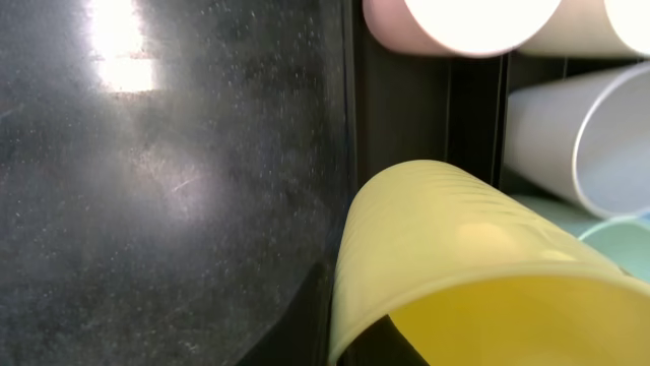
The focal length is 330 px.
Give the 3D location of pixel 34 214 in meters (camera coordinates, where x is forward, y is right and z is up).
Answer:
(0.206, -0.180, -0.019)

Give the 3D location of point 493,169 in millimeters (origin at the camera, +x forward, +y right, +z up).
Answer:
(197, 105, 9)

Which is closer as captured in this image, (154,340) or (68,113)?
(68,113)

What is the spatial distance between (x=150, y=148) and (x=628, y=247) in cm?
28.3

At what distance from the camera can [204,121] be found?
0.21 meters

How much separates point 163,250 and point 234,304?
0.06 m

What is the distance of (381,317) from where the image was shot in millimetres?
72

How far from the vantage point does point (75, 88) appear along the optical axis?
0.19m

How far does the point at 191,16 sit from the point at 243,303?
0.639ft

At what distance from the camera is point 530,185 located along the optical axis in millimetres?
217

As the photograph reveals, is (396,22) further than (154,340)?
No

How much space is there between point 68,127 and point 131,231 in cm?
7.4

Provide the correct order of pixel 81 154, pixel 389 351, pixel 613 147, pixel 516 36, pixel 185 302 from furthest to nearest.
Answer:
pixel 185 302 → pixel 81 154 → pixel 613 147 → pixel 516 36 → pixel 389 351

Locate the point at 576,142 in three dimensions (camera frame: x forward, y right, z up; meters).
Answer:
(0.150, 0.119, 0.019)

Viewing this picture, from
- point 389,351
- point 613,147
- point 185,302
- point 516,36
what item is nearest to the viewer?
point 389,351

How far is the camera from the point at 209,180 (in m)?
0.22

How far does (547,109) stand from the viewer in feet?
0.57

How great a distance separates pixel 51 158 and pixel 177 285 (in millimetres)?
113

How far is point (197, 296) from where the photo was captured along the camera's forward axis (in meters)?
0.24

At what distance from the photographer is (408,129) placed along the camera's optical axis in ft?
0.75

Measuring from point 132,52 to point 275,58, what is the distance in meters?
0.08

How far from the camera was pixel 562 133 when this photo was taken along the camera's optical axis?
0.16 m
